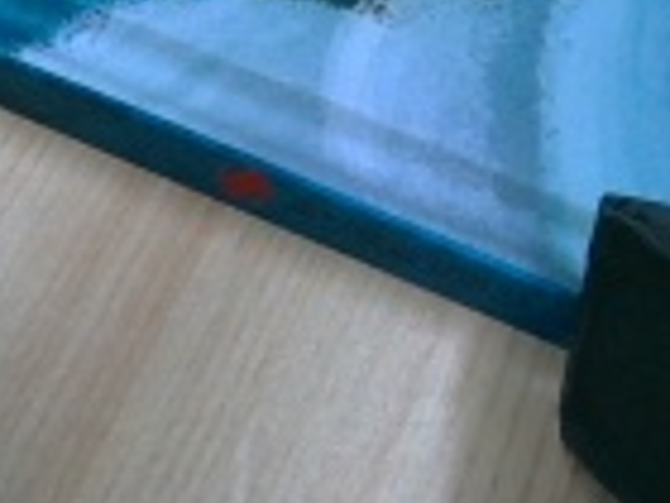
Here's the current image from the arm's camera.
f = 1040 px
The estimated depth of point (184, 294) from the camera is 0.106 m.
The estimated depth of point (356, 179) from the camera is 0.109 m.
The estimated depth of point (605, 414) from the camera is 0.091 m.
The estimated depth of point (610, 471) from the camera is 0.091 m.
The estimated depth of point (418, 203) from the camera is 0.110 m.
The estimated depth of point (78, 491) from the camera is 0.094 m.
